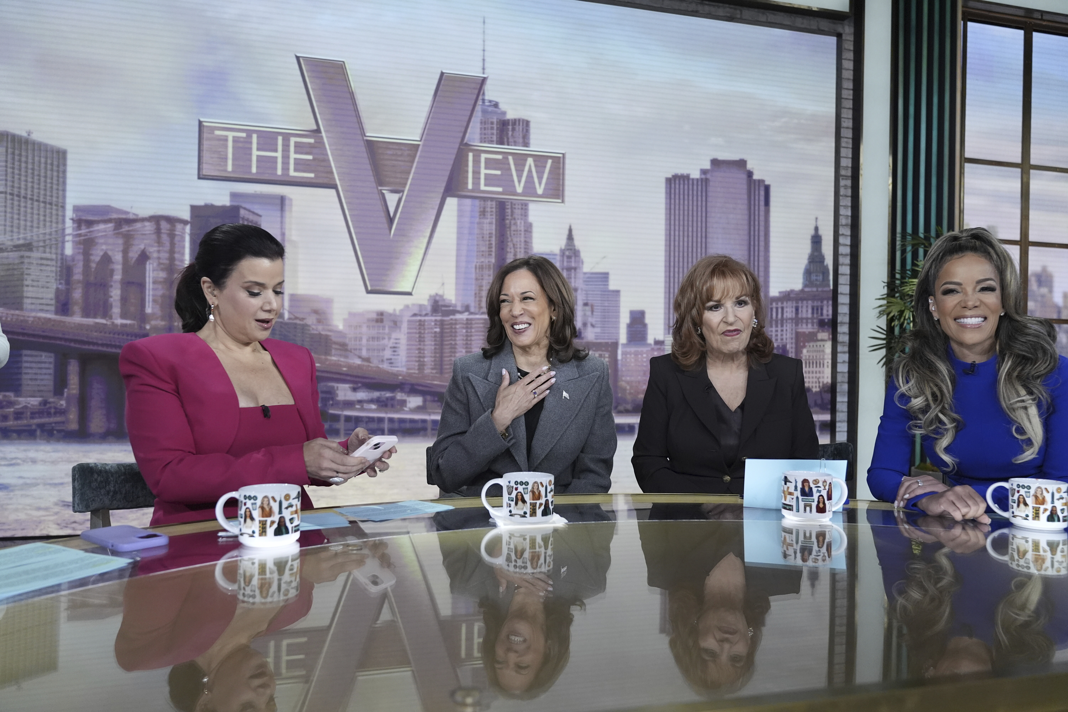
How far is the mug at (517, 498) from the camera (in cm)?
134.1
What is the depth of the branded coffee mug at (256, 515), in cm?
115.4
